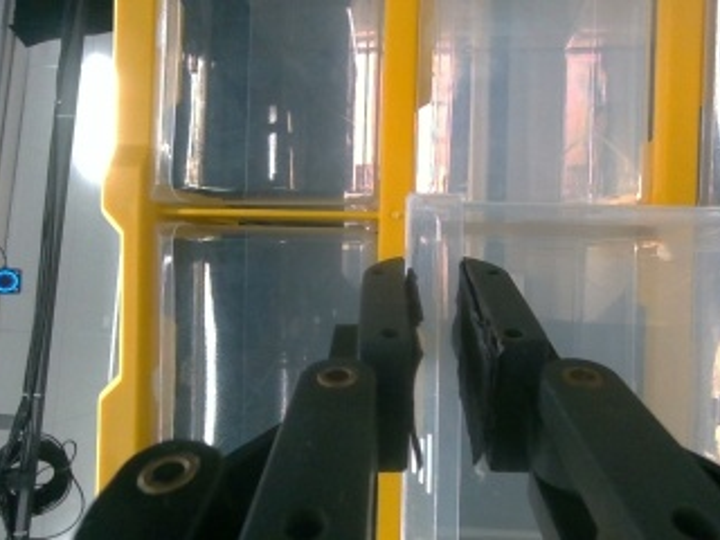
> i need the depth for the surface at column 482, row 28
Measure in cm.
That's 16.9 centimeters.
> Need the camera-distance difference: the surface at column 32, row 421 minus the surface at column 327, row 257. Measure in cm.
About 114.9 centimeters.
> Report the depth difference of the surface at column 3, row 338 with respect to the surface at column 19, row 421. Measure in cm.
About 42.3 centimeters further away.
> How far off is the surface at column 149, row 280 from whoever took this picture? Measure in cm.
17.1 centimeters.
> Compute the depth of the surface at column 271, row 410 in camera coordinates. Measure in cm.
Depth: 18.7 centimeters.
